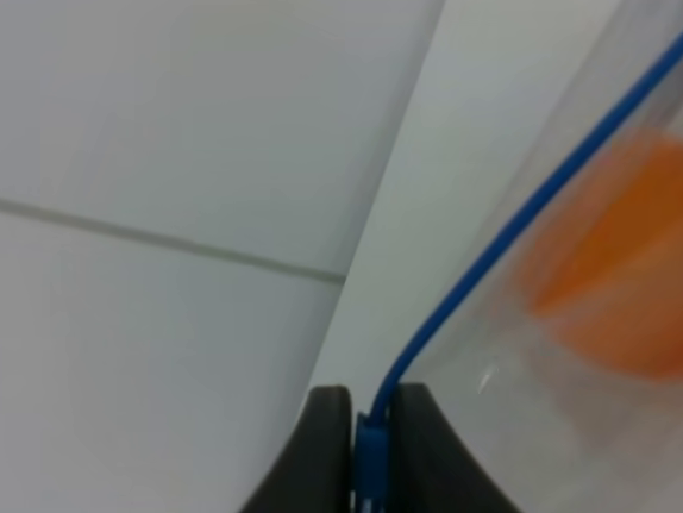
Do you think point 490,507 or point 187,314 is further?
point 187,314

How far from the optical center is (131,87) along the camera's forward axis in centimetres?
27.2

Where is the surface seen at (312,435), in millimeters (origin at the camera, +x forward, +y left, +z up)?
(102, 4, -25)

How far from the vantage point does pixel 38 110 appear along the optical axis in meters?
0.268

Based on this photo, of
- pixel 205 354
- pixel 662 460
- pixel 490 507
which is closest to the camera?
pixel 490 507

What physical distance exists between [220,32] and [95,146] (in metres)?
0.064

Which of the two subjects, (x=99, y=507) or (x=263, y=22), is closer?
(x=263, y=22)

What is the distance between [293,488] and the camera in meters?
0.089

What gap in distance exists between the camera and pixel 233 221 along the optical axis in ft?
0.999

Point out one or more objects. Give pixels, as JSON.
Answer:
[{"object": "blue zip strip", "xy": [532, 210]}]

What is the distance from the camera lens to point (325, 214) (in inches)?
12.29

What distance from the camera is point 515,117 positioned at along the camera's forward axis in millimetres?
280

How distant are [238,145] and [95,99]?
0.055 metres

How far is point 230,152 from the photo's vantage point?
29.1cm

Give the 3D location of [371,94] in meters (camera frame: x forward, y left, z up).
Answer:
(0.294, -0.012, 0.066)

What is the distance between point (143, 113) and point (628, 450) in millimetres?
220

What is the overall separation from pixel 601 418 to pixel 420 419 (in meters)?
0.191

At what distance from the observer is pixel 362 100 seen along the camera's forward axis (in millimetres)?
294
